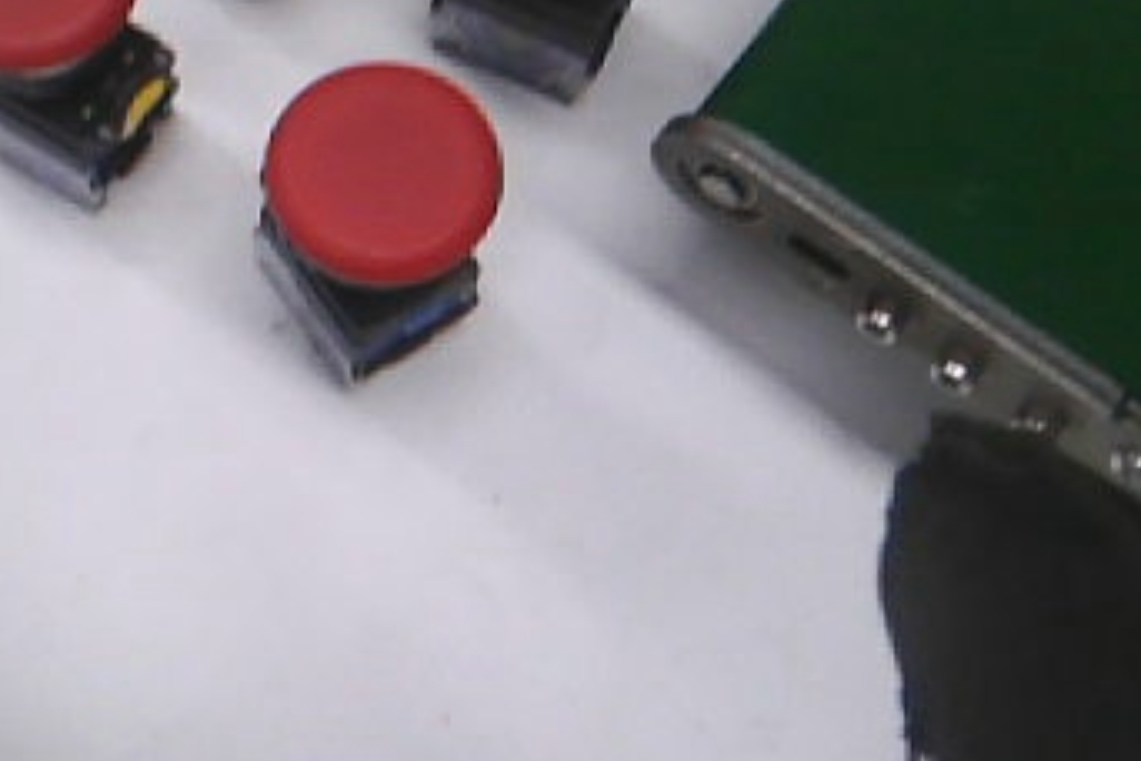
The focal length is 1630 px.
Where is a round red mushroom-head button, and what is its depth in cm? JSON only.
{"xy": [385, 158], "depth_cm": 26.1}
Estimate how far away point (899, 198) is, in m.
0.266
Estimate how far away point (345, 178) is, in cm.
25.9
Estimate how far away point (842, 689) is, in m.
0.305
